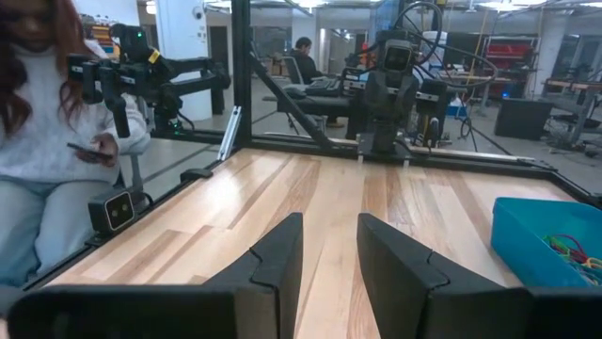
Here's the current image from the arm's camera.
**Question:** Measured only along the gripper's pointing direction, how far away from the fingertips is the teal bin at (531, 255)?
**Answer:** The approach depth from the fingertips to the teal bin at (531, 255) is about 18.8 centimetres.

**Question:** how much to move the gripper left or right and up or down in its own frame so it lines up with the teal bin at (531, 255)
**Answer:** Aligning the claw with the teal bin at (531, 255) in the gripper frame takes 24.7 centimetres right and 15.0 centimetres down.

